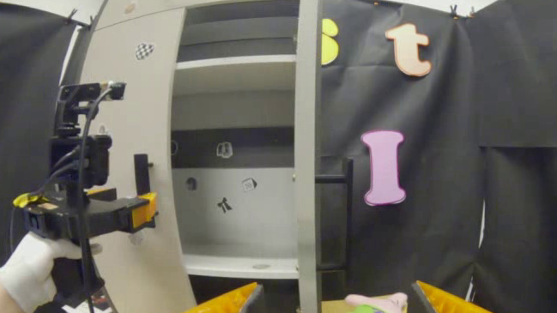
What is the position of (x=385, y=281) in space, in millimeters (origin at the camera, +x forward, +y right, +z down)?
(996, 441, 607)

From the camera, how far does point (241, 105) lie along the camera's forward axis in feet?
2.550

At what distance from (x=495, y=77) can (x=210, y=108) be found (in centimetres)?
107.3

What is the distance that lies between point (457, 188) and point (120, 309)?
1.286 metres

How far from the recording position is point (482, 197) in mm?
941

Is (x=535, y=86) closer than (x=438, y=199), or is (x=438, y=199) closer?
(x=535, y=86)

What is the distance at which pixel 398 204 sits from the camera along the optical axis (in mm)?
984

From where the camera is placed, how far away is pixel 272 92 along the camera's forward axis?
760mm

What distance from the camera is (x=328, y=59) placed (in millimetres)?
995

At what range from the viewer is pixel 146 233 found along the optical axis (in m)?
0.491

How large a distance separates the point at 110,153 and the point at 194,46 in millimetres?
467

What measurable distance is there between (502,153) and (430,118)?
33.9 cm

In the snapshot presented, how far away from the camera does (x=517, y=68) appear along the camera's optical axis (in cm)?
69.1

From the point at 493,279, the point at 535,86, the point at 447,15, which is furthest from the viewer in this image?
the point at 447,15

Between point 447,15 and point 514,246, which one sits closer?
point 514,246

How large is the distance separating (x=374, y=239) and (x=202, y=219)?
66.0 centimetres

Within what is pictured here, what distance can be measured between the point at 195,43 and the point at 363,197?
2.767 feet

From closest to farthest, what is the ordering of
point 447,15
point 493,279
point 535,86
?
1. point 535,86
2. point 493,279
3. point 447,15

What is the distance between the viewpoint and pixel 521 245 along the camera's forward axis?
674 millimetres

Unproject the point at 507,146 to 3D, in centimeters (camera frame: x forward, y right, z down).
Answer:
(77.0, 84.3, -7.0)

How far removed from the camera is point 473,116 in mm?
943

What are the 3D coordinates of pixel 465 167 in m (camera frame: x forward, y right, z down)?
(0.950, 0.767, 0.037)

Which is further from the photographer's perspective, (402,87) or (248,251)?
(402,87)
